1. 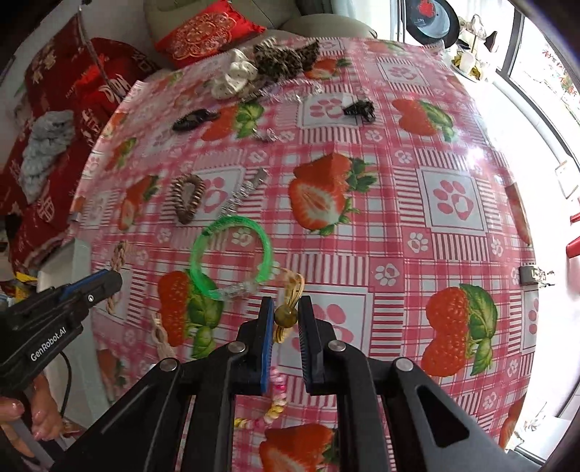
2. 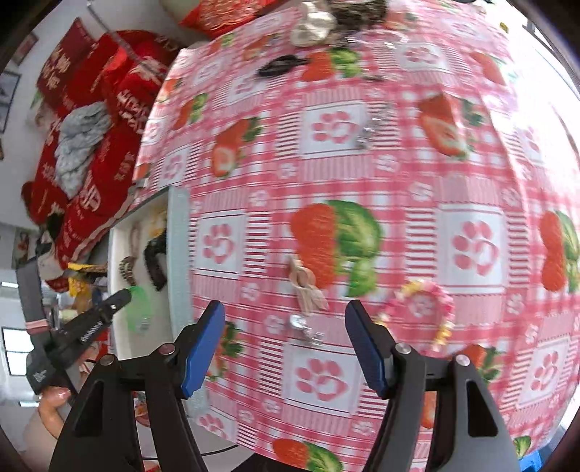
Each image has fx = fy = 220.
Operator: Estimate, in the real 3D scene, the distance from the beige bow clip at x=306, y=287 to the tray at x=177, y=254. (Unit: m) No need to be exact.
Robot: Looks like 0.15m.
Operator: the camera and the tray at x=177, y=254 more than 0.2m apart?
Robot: Yes
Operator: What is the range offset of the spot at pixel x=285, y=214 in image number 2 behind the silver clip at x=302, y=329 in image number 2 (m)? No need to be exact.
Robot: 0.03m behind.
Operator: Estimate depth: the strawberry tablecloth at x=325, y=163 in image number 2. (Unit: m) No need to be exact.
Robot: Its depth is about 0.20m.
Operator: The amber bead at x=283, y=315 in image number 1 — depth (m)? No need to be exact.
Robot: 0.12m from the camera.
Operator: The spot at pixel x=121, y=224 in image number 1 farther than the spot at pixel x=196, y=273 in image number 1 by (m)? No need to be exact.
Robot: It's 0.05m farther away.
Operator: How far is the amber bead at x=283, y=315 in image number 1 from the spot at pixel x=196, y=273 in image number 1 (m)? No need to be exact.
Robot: I get 0.11m.
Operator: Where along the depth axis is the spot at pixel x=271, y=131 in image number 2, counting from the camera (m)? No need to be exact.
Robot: Its depth is about 0.23m.
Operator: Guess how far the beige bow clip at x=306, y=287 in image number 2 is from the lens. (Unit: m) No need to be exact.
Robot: 0.19m, roughly.
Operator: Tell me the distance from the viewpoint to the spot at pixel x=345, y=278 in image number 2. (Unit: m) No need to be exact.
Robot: It's 0.18m away.
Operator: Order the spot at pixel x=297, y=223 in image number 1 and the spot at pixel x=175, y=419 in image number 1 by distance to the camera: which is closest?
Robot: The spot at pixel x=175, y=419 in image number 1 is the nearer one.
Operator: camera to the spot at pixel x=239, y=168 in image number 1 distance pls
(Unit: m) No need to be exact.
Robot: Its depth is about 0.23m.
